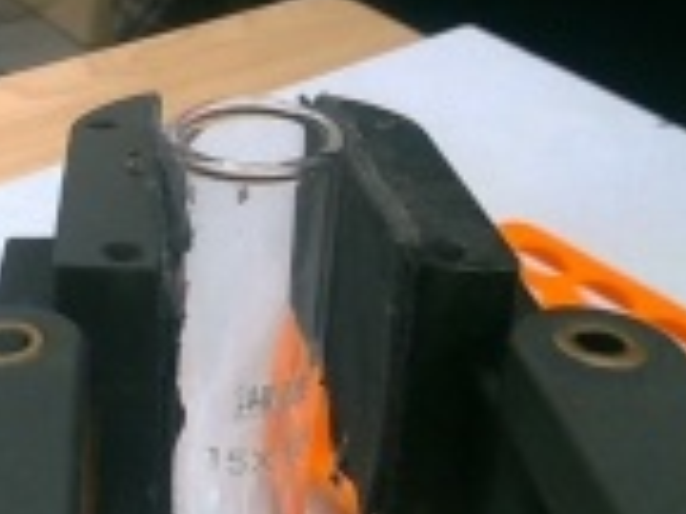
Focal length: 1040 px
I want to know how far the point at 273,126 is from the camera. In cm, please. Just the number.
9.5
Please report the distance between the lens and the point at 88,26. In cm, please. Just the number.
186.7
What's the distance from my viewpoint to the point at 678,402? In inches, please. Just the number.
2.9
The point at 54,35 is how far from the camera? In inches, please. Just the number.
75.9
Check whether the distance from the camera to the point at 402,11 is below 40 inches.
Nope
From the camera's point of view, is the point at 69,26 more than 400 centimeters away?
Nope
